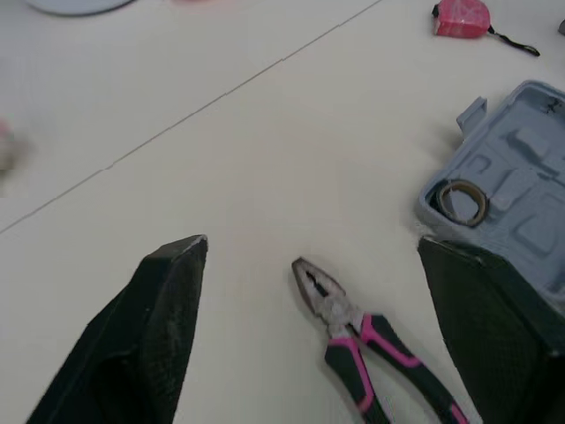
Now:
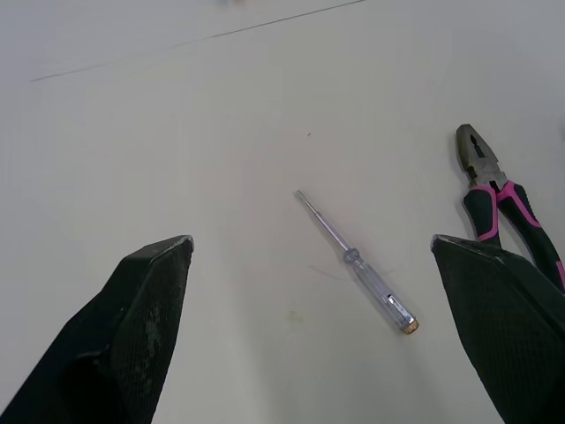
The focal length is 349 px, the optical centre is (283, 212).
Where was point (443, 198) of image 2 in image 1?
[305, 357]
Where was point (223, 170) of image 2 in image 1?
out of view
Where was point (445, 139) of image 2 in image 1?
[286, 275]
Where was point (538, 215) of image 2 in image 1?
[415, 329]
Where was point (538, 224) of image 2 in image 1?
[415, 361]
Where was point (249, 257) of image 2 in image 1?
out of view
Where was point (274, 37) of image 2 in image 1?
[56, 214]
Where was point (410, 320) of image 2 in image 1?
out of view
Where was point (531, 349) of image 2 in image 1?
on the gripper
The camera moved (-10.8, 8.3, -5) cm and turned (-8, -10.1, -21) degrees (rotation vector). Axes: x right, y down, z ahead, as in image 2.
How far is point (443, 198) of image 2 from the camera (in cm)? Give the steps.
Match in image 1: (305, 357)
Lens distortion: small
Corrected for the turn = (305, 357) rotated by (8, 10.1, 21) degrees = (321, 314)
Disparity in x = 321 - 443 = -122 px
Pixels from centre = 321 - 283 = 38 px
Depth = (focal length * move right - pixels from centre * move ahead) / disparity = (349 * (-10.8) - 38 * (-5)) / (-122) = (-3769.2 - (-190)) / (-122) = -3579.2 / (-122) = 29.3 cm
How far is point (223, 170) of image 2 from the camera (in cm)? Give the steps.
Match in image 1: out of view, so can't triangulate
Depth by eye ~ 29.9 cm
